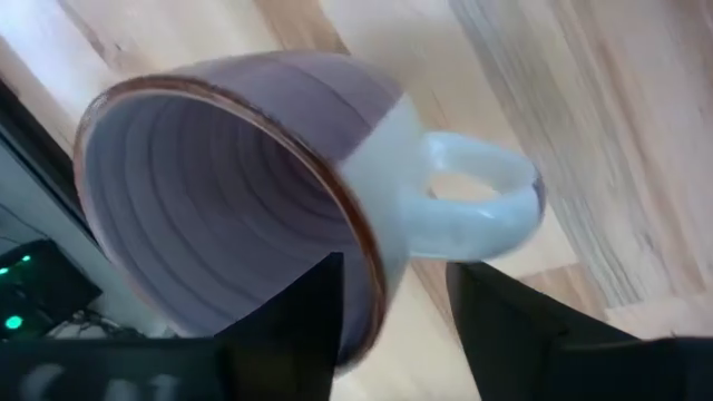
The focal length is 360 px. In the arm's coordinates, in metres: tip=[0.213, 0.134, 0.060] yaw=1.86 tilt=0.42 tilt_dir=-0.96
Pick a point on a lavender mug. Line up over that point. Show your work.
Lavender mug: at (256, 167)
Where the gripper would land: (393, 267)
Offset right in the image ≈ -0.062 m
Offset up in the image ≈ 0.017 m
Image right, in the arm's axes = (cos(yaw), sin(yaw)) = (cos(1.86), sin(1.86)) = (-0.285, 0.958)
Image up, in the arm's axes = (-sin(yaw), cos(yaw)) = (-0.958, -0.285)
Move = offset right × image right + offset up × image up = -0.062 × (-0.285, 0.958) + 0.017 × (-0.958, -0.285) = (0.001, -0.064) m
New position = tip + move = (0.213, 0.134) + (0.001, -0.064) = (0.214, 0.070) m
Length of the move = √(0.001² + (-0.064)²) = 0.064 m
Lined up to begin with (within 0.02 m)? 0.064 ≥ 0.02, so no
